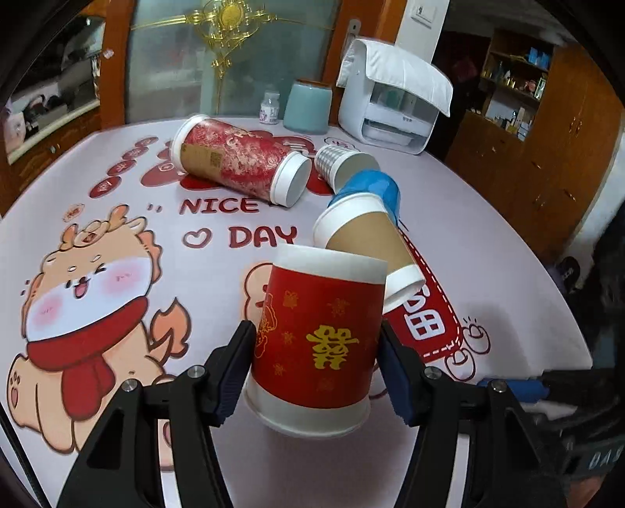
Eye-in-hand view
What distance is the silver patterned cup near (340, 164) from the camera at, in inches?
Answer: Roughly 10.8 in
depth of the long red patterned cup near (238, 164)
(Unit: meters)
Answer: Roughly 0.237 m
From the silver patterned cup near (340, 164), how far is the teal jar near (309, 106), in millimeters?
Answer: Roughly 329 mm
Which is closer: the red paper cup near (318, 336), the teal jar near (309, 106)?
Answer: The red paper cup
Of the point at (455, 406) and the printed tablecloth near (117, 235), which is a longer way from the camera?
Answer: The printed tablecloth near (117, 235)
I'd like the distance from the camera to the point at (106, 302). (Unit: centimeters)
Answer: Roughly 14.3 cm
